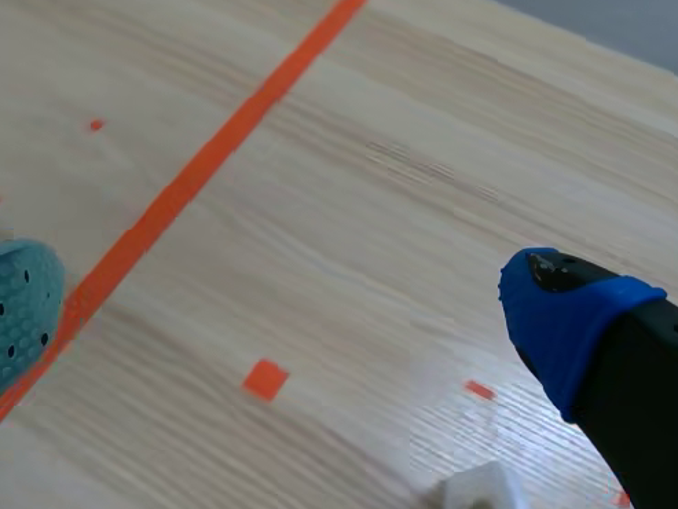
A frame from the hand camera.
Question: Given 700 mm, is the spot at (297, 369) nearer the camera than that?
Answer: yes

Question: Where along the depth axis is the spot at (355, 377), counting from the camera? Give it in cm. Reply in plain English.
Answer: From where the picture was taken, the spot at (355, 377) is about 30.2 cm away.

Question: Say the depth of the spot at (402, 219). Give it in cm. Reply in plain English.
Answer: Along the camera's viewing axis, the spot at (402, 219) is 35.6 cm out.

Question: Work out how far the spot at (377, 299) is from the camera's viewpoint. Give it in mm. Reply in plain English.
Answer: The spot at (377, 299) has a depth from the camera of 326 mm.

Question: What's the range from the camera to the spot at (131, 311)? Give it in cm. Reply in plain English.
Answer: The distance from the camera to the spot at (131, 311) is 30.6 cm.

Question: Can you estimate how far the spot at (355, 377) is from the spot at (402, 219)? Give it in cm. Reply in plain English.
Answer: The spot at (402, 219) and the spot at (355, 377) sit about 11.1 cm from each other.

